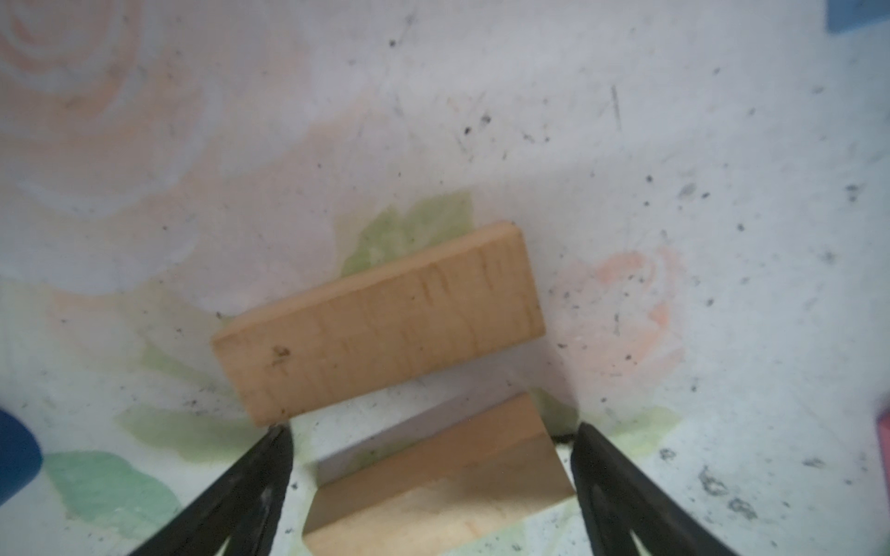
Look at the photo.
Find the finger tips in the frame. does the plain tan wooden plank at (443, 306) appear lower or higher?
higher
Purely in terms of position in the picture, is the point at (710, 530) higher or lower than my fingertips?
lower
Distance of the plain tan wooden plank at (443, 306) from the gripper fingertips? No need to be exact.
5 centimetres
